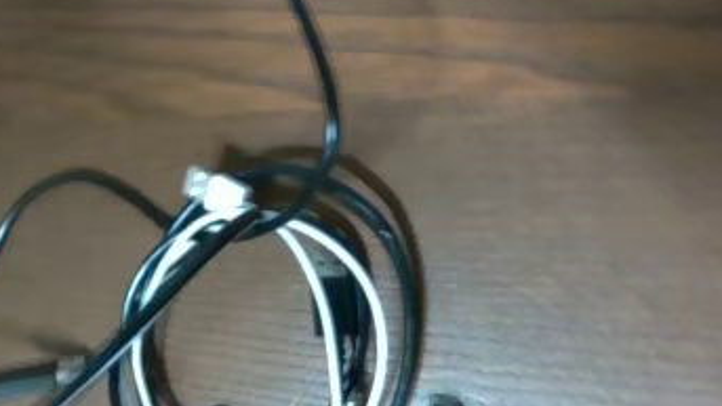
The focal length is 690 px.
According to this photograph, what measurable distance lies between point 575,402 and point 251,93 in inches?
6.50

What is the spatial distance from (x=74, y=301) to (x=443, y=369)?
0.167 m

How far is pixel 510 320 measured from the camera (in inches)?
9.22

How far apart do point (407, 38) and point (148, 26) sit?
117mm

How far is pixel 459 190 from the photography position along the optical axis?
24.3cm

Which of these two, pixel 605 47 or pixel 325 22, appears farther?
pixel 325 22

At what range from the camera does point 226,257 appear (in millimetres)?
272

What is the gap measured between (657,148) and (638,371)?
0.233 ft

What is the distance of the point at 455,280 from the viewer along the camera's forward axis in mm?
241

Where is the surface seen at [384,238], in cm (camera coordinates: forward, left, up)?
(24.8, -0.8, -1.3)

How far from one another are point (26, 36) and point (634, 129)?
26.8 centimetres

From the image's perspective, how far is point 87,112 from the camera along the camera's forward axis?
301 millimetres

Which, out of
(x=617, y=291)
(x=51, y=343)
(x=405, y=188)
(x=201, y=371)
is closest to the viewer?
(x=617, y=291)

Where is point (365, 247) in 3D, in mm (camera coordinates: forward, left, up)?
(253, -1, -17)

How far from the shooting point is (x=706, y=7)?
0.728 ft

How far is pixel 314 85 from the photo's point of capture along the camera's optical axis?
0.265 metres

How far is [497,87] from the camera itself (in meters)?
0.241

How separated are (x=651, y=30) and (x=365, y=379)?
0.152 metres

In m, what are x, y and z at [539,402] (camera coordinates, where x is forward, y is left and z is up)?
(0.229, -0.059, -0.067)

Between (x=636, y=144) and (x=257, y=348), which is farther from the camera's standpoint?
(x=257, y=348)

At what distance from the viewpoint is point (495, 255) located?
0.238 m

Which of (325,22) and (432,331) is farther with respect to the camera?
(325,22)

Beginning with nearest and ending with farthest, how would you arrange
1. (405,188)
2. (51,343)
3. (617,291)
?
(617,291) → (405,188) → (51,343)
